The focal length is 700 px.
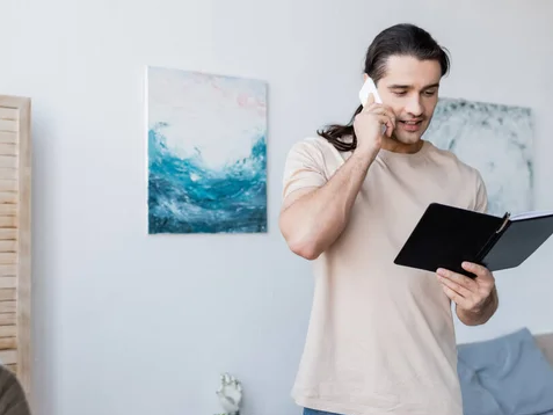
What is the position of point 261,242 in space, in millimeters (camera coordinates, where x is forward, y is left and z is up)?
(2805, 61, -142)

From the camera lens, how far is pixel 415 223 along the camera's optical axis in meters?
1.49

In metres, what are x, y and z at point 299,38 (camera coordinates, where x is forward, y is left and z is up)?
(2.93, -0.10, 0.70)

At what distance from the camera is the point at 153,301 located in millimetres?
2577

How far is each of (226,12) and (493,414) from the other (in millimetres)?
2060

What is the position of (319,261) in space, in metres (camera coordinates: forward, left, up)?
(1.46, -0.09, -0.11)

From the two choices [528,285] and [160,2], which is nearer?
[160,2]

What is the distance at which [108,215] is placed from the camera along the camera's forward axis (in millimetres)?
2496

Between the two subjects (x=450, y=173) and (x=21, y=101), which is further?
(x=21, y=101)

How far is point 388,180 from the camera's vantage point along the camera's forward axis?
4.91 feet

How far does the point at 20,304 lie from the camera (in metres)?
2.22

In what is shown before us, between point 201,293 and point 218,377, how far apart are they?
0.33 m

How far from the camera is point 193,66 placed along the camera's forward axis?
2.68m

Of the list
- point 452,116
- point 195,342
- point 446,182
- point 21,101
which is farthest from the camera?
point 452,116

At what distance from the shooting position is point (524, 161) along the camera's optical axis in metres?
3.62

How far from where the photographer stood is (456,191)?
1.57m

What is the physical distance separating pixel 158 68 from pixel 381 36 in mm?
1220

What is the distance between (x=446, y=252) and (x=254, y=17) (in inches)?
67.1

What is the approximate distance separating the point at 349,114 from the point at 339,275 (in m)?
1.73

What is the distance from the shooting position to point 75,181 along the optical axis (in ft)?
8.01

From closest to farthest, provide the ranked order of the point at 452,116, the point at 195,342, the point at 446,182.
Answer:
the point at 446,182 → the point at 195,342 → the point at 452,116

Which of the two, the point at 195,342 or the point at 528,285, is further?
the point at 528,285

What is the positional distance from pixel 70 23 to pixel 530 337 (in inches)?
103
